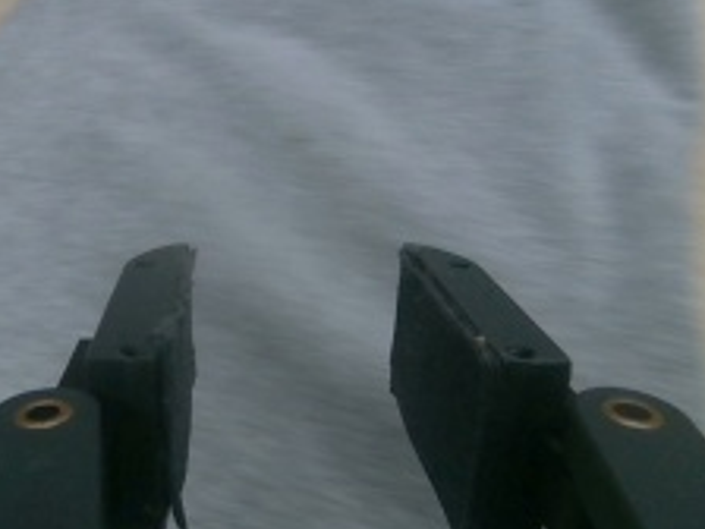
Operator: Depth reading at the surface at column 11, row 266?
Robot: 17 centimeters
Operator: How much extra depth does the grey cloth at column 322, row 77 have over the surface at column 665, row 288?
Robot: 3 centimeters
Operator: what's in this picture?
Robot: Two dark gripper fingers are held open over a wrinkled grey cloth, with bits of a tan surface showing at the edges.
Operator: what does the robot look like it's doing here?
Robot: It looks like it's moving in to grasp or handle the cloth with its jaws open.
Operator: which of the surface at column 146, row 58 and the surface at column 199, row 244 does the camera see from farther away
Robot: The surface at column 146, row 58
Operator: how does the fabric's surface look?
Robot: It's a heathered grey with soft folds and some blur.
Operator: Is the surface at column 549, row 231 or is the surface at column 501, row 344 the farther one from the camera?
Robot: The surface at column 549, row 231
